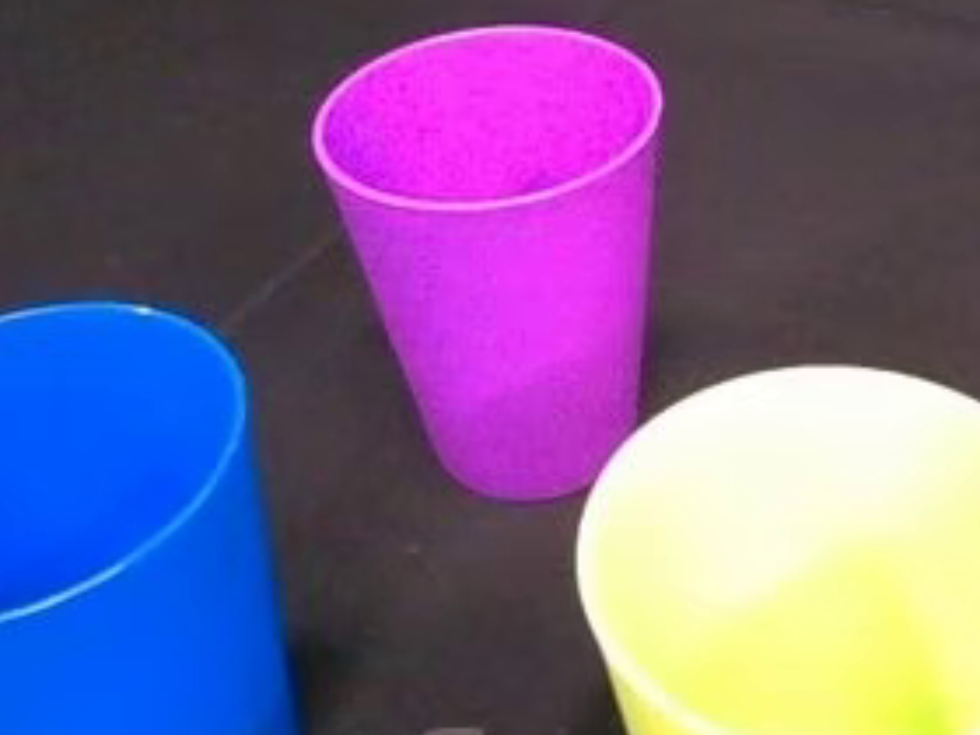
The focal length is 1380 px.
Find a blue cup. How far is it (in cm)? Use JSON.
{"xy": [15, 526], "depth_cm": 22.6}
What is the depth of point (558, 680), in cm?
25.4
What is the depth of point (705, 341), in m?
0.327
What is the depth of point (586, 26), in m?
0.447
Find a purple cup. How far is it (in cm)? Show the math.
Location: (491, 159)
Opposite edges: (458, 481), (493, 30)
Span in the image = √((493 - 458)² + (481 - 30)²) = 452 px
Actual span ≈ 9.2 cm
Depth = focal length · actual span / span in the image = 1380 · 9.2 / 452 = 28.1 cm
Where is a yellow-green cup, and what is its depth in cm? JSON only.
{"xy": [841, 572], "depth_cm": 20.9}
